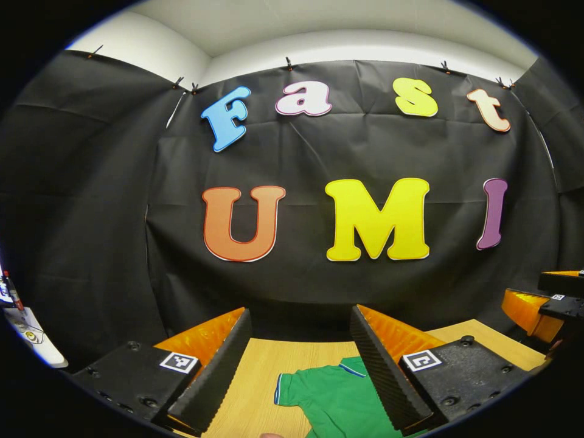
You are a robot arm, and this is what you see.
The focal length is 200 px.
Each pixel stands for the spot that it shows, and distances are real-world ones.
dist pixel (368, 191) to pixel (388, 142) - 19 centimetres
how much farther pixel (267, 115) is than pixel (388, 142) - 9 centimetres
pixel (276, 156) vs pixel (358, 332) farther - Pixel (276, 156)
